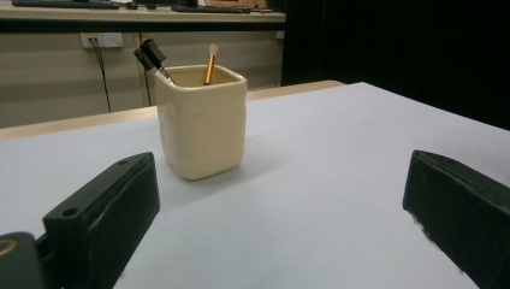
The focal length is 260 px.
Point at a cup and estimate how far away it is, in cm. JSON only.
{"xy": [201, 123], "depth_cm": 25.9}
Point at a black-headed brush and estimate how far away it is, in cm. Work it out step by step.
Position in the image: (147, 57)
Edge pixels: (147, 70), (165, 57)
Size in pixels = √((165 − 147)² + (70 − 57)²) = 22 px
True size ≈ 2.4 cm
Distance from the camera = focal length × true size / size in pixels = 260 × 2.4 / 22 = 28.4 cm
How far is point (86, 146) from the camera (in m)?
0.35
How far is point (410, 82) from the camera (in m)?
1.12
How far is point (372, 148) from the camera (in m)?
0.39
